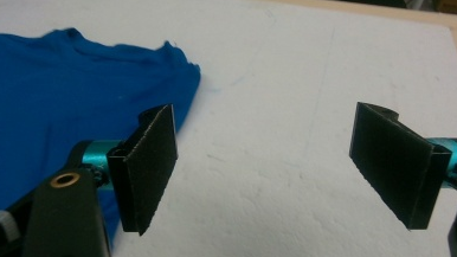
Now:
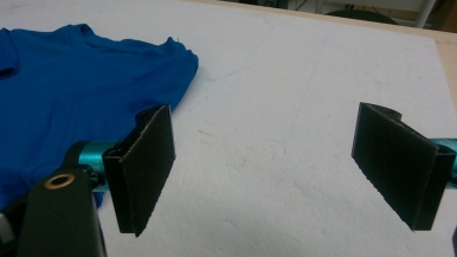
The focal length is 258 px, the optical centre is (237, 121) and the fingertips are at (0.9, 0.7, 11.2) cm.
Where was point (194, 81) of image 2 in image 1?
[197, 94]
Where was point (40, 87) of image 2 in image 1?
[31, 107]
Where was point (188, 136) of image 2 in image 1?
[197, 163]
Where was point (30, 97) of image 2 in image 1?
[21, 121]
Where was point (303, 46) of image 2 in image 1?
[310, 43]
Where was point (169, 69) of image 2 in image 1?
[170, 81]
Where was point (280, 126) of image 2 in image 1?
[293, 145]
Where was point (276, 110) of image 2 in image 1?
[288, 126]
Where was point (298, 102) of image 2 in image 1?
[311, 114]
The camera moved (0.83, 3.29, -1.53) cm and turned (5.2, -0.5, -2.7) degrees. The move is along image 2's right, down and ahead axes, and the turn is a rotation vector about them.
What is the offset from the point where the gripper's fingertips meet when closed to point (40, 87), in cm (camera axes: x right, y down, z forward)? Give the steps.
In image 1: (31, 107)
Lens distortion: small
Without the rotation = (31, 107) rotated by (-5.2, 0.5, 2.7) degrees = (35, 121)
Disparity in y = 121 - 87 = 34 px
Pixels from centre = 121 - 121 = 0 px
Depth = (focal length · move down - pixels from centre · move ahead) / disparity = (258 · 3.29 - 0 · (-1.53)) / 34 = (848.82 - 0) / 34 = 848.82 / 34 = 25.0 cm
Right of the camera ≈ -19.3 cm
Down from the camera ≈ -3.4 cm
From the fingertips = (right, down, depth) - fingertips = (-19.3, -3.4, 25.0) - (0.9, 0.7, 11.2) = (-20.2, -4.1, 13.8) cm
Between the fingers? no
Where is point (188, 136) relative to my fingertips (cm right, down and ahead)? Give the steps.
In image 1: (197, 163)
Lens distortion: small
Without the rotation = (197, 163) rotated by (-5.2, 0.5, 2.7) degrees = (196, 185)
Disparity in y = 185 - 136 = 49 px
Pixels from centre = 185 - 121 = 64 px
Depth = (focal length · move down - pixels from centre · move ahead) / disparity = (258 · 3.29 - 64 · (-1.53)) / 49 = (848.82 - (-97.92)) / 49 = 946.74 / 49 = 19.3 cm
Right of the camera = (x - centre x) · depth / focal length = (188 - 237) · 19.3 / 258 = -3.7 cm
Down from the camera = (y - centre y) · depth / focal length = (136 - 121) · 19.3 / 258 = 1.1 cm
From the fingertips = (right, down, depth) - fingertips = (-3.7, 1.1, 19.3) - (0.9, 0.7, 11.2) = (-4.6, 0.4, 8.1) cm
Between the fingers? no
